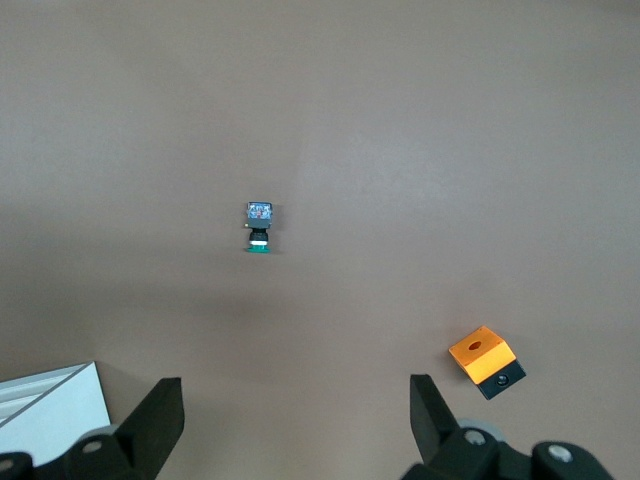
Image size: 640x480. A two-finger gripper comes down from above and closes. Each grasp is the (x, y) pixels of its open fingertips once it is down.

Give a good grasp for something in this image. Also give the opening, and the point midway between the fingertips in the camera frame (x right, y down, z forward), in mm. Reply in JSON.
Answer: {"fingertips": [[244, 223], [275, 227]], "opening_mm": 49, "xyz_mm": [-99, -26, 613]}

